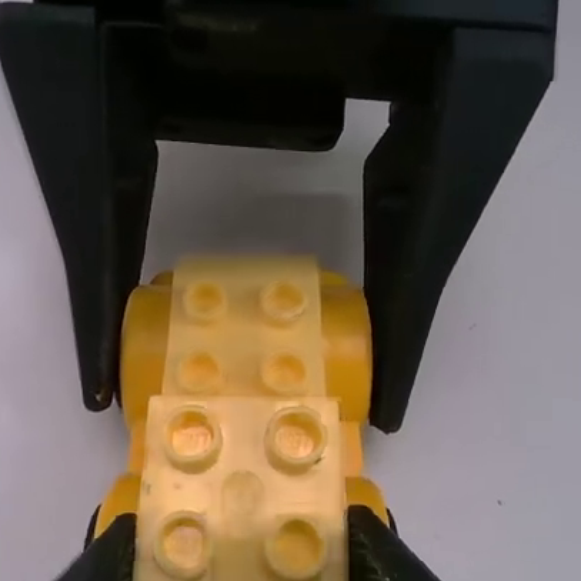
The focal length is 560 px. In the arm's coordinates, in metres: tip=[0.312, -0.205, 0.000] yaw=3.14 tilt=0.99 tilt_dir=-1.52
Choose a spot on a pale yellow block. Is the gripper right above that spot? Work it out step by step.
Pale yellow block: pixel (240, 553)
Going straight down, the gripper lands at: (244, 540)
Gap right in the picture ≈ 0.000 m
Gap up in the picture ≈ -0.004 m
Picture right, in the arm's axes = (cos(yaw), sin(yaw)) = (cos(3.14), sin(3.14)) = (-1.000, 0.002)
Picture up, in the arm's axes = (-sin(yaw), cos(yaw)) = (-0.002, -1.000)
Move = gap right · picture right + gap up · picture up = 0.000 · (-1.000, 0.002) + (-0.004) · (-0.002, -1.000) = (0.000, 0.004) m
Goal = tip + move = (0.312, -0.205) + (0.000, 0.004) = (0.312, -0.201) m
Distance to move = √(0.000² + 0.004²) = 0.004 m
Lined up (within 0.02 m)? 0.004 < 0.02, so yes
